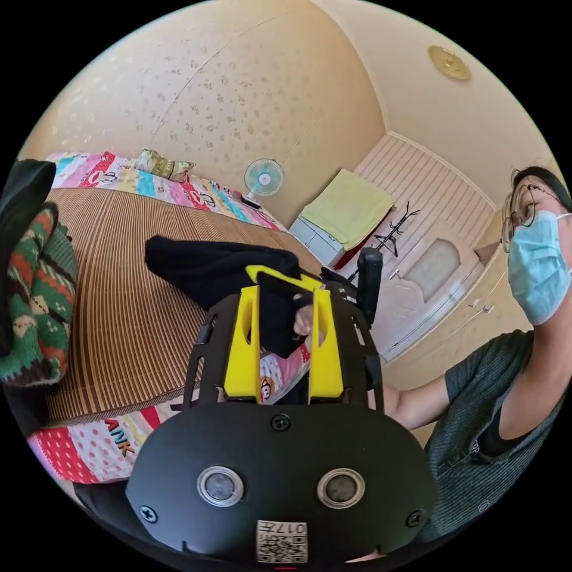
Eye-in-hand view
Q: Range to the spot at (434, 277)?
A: 2.22m
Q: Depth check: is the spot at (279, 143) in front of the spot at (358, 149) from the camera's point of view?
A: yep
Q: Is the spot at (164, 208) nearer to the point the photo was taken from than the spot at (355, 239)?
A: yep
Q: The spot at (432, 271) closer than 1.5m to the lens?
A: nope
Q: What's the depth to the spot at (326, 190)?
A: 2.69m
